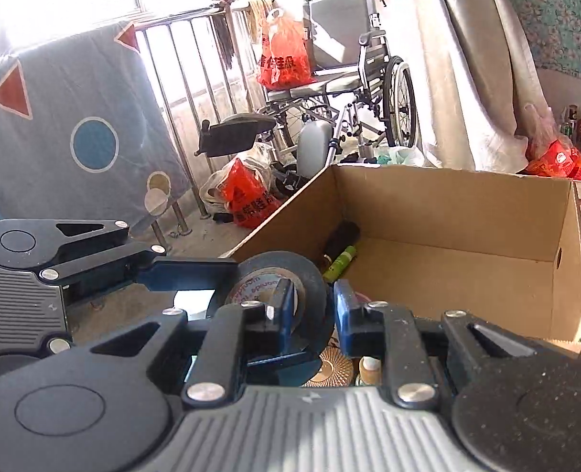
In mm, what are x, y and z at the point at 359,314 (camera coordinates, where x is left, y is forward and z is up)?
(-20, 103, -23)

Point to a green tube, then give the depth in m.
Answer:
(338, 263), 0.452 m

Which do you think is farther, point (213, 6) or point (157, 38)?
point (213, 6)

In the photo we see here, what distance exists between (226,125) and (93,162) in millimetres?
572

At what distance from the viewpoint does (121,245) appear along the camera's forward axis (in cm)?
17.2

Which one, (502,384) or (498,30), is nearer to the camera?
(502,384)

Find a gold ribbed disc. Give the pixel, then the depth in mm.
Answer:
(330, 366), 292 mm

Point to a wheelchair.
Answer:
(345, 70)

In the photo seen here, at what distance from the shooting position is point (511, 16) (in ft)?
2.992

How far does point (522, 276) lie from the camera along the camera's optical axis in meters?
0.357

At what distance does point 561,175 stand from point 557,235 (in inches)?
47.16

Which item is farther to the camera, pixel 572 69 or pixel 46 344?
pixel 572 69

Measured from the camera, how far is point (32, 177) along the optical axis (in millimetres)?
1033

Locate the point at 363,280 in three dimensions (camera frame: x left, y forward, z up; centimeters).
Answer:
(-9.0, 43.8, -5.6)

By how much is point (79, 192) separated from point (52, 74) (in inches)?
18.55

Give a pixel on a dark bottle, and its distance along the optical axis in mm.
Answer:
(340, 240), 494 mm

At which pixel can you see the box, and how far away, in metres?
[450,209], 0.404 metres

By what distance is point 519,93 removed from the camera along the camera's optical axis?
44.90 inches

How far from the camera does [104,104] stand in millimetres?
1240

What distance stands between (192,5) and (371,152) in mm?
1270

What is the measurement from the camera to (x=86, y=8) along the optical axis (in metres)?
1.274

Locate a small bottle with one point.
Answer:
(369, 369)

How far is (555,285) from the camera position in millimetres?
311
